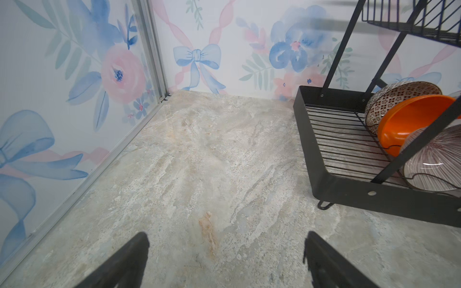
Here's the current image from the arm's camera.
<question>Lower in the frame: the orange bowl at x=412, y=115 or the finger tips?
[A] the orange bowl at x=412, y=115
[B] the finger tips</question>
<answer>B</answer>
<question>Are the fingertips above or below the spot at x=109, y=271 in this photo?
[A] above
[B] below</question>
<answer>A</answer>
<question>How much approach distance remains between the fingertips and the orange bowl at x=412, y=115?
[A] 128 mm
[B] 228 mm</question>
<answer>B</answer>
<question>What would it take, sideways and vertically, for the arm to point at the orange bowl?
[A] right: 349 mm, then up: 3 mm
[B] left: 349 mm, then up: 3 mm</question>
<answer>A</answer>
